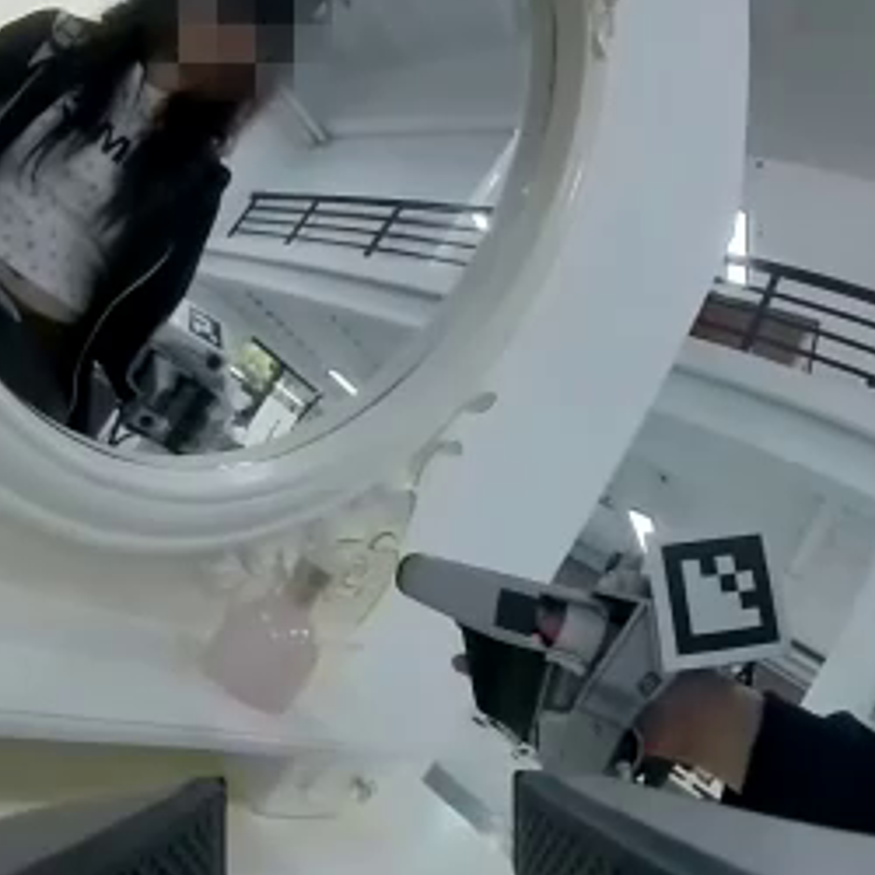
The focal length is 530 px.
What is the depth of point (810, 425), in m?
2.299
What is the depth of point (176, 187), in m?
0.285
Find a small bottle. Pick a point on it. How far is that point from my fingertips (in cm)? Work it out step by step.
Where the fingertips would meet: at (422, 757), depth ~ 11.0 cm
Small bottle: at (264, 652), depth ~ 35.5 cm
Ahead = object depth - fingertip depth = 35.5 - 11.0 = 24.5 cm
Right of the fingertips ~ -9.3 cm
Down from the fingertips ~ 4.2 cm
Distance = sqrt(ahead**2 + right**2 + down**2) = sqrt(24.5**2 + (-9.3)**2 + 4.2**2) = 26.5 cm
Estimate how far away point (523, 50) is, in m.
0.400
